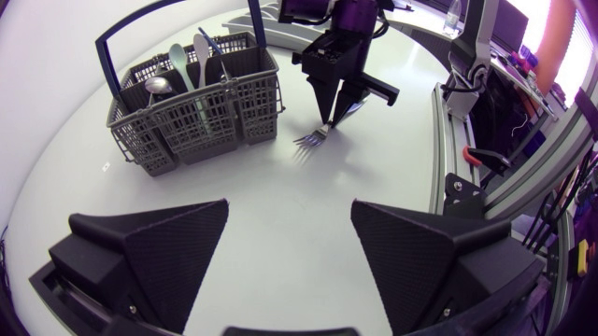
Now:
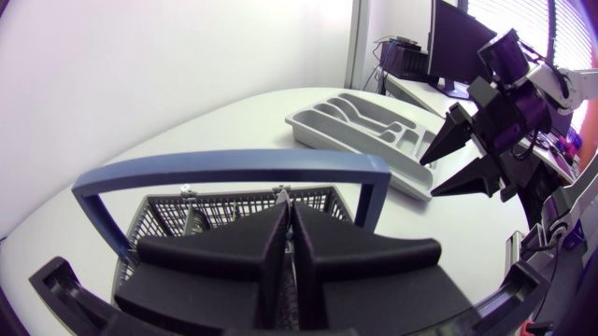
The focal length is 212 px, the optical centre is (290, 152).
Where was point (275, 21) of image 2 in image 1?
out of view
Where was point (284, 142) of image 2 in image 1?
hidden
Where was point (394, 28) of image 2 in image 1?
out of view
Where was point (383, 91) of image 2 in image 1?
hidden
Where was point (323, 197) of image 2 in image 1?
[243, 40]
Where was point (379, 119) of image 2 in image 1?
hidden
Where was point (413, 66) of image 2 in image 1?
out of view
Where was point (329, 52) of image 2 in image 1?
out of view
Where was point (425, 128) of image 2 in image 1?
hidden
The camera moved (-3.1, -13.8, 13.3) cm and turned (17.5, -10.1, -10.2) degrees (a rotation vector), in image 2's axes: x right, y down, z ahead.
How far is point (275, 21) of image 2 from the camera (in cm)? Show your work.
In image 1: out of view, so can't triangulate
Depth ≈ 69.8 cm
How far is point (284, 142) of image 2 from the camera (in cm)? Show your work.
In image 1: hidden, so can't triangulate
Depth ≈ 50.8 cm
